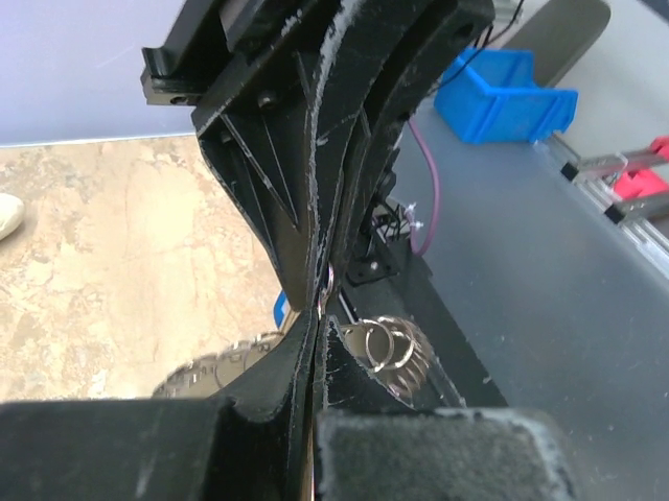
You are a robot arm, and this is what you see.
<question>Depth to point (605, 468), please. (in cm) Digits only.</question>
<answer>40.8</answer>
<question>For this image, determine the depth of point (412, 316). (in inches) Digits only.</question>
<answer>18.9</answer>
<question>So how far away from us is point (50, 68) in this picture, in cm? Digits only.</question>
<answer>53.7</answer>
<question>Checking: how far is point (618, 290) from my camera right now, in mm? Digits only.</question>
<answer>583</answer>
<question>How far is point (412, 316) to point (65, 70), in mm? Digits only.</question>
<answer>563</answer>
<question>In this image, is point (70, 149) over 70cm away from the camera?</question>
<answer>nope</answer>
